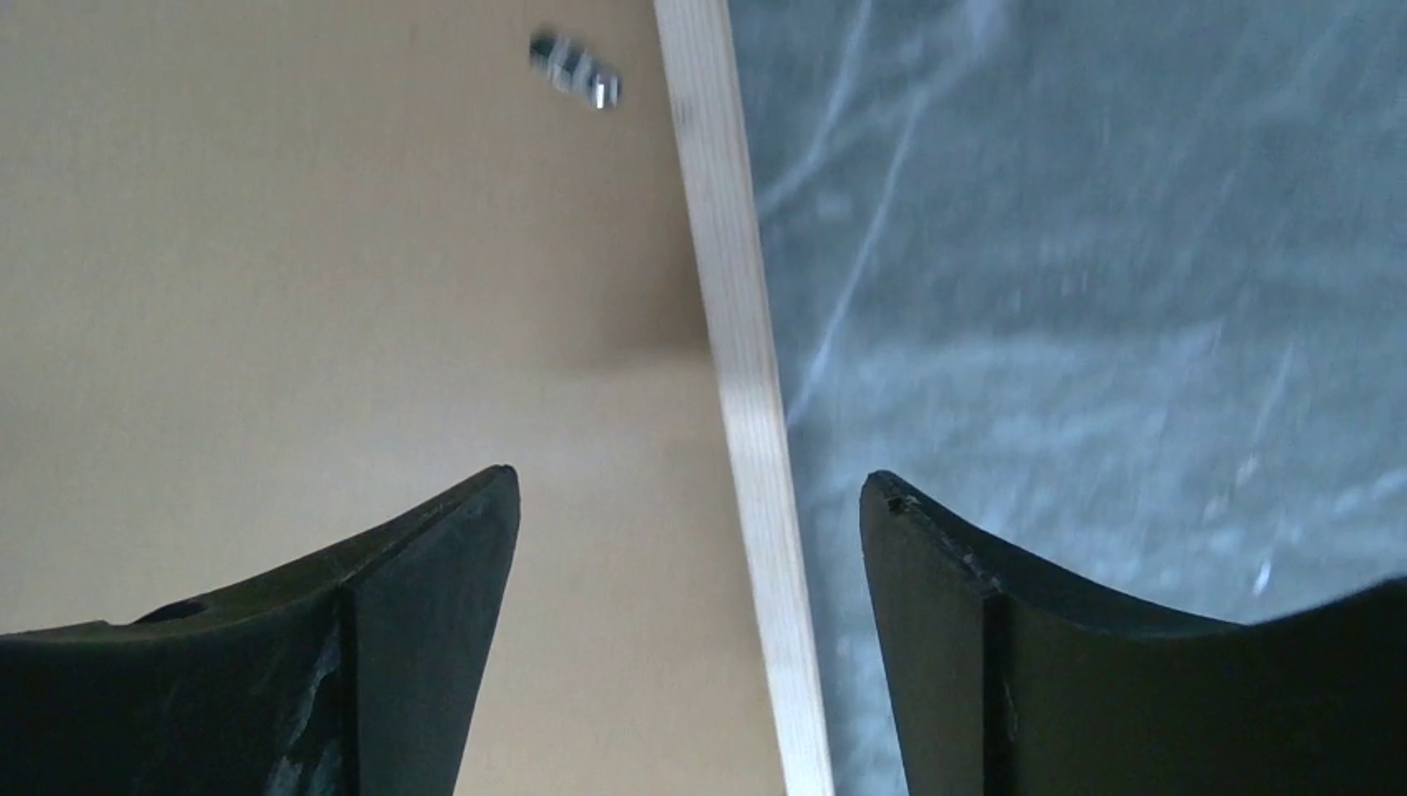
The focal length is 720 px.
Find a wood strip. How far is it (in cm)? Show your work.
Position in the image: (774, 523)
Edge pixels: (722, 401), (778, 392)
Size in the image = sqrt((778 - 722)^2 + (401 - 392)^2) = 57 px
Real size ≈ 1.5 cm
Distance from the camera = focal length * real size / size in the image = 720 * 1.5 / 57 = 18.9 cm
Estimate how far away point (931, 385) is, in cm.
20.0
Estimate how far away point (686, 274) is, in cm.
18.6
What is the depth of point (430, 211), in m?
0.182
